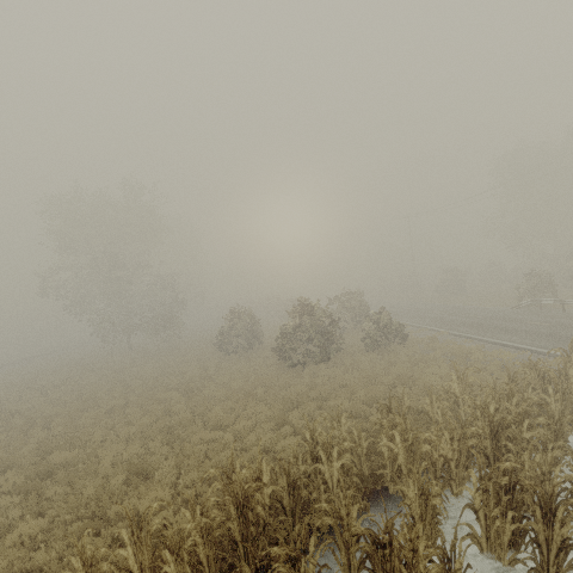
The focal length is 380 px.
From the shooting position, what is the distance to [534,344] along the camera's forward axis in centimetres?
1771

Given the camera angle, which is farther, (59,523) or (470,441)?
(59,523)

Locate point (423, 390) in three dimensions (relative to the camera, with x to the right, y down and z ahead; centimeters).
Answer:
(484, 377, 1354)

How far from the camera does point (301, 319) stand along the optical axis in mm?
19932

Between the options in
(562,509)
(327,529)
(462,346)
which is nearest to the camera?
(562,509)

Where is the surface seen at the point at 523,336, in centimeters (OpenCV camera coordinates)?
(1187, 259, 1951)

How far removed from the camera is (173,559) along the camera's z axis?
5380 millimetres

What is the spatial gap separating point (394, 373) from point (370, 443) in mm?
7197

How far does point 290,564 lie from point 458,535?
12.2 feet

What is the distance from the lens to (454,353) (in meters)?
18.7

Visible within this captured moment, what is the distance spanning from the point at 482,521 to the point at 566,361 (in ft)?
23.3

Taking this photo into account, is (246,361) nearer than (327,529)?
No

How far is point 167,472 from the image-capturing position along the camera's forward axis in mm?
10111

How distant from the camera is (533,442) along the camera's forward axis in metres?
6.87

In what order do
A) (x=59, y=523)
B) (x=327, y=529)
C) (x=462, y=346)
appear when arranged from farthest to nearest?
1. (x=462, y=346)
2. (x=59, y=523)
3. (x=327, y=529)

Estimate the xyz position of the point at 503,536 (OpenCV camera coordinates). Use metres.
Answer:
(3.38, 3.93, 5.85)

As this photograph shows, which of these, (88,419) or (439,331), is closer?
(88,419)

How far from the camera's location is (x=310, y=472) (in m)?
7.65

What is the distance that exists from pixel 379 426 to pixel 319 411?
372 cm
